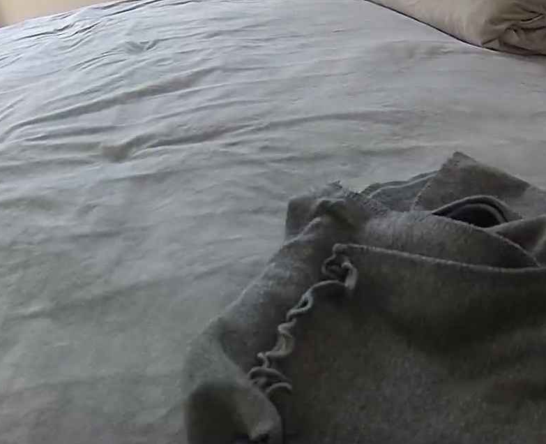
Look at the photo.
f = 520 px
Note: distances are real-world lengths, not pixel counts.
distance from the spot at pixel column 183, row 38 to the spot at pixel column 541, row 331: 675 millimetres
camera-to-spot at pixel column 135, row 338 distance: 207 millimetres
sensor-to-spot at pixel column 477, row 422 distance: 148 millimetres
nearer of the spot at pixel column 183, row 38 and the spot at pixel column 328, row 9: The spot at pixel column 183, row 38
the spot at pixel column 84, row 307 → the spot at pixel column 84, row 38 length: 736 millimetres
